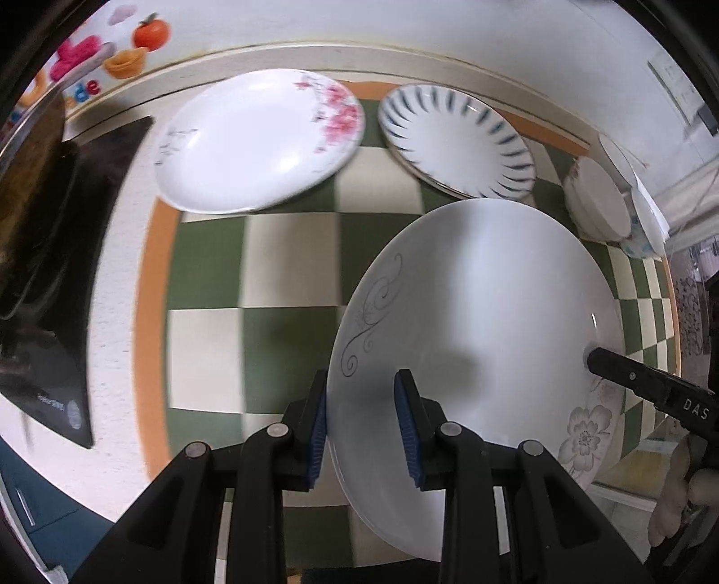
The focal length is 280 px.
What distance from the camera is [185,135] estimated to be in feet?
0.650

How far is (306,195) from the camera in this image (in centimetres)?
21.8

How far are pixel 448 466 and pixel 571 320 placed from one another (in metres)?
0.143

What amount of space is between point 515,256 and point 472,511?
13.5cm

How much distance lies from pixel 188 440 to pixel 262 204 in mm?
197

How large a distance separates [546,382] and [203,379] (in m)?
0.241

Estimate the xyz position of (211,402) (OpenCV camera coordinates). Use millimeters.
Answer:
(-113, 73, 175)

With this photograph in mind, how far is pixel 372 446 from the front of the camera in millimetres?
110

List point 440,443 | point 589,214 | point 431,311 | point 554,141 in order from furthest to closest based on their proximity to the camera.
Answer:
point 554,141 > point 589,214 > point 431,311 > point 440,443

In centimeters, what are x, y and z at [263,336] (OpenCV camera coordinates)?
(-7.3, 2.3, 19.2)

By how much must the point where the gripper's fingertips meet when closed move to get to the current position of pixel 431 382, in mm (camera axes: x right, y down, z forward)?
(36, 5, 4)

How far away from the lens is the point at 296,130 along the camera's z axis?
0.231 meters

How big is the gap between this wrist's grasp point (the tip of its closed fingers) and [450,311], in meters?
0.056

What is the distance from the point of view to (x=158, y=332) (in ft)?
0.586

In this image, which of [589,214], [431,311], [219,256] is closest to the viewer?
[431,311]

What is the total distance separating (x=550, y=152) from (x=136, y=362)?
54.8cm

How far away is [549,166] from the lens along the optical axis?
0.277m

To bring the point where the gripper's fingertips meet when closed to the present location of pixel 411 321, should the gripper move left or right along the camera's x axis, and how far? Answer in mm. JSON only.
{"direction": "right", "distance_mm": 24}

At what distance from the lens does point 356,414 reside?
108 mm

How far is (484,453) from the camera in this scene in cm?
6.1

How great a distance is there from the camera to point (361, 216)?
0.724ft

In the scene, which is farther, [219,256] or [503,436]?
[219,256]

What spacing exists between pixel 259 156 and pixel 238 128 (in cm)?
5.4

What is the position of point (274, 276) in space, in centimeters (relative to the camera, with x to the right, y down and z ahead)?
(-6.7, -2.2, 20.1)

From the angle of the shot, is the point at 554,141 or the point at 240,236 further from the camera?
the point at 554,141

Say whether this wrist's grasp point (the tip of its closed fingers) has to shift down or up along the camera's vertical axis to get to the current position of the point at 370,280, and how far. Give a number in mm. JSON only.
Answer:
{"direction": "up", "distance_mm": 45}

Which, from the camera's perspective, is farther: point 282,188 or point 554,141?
point 554,141
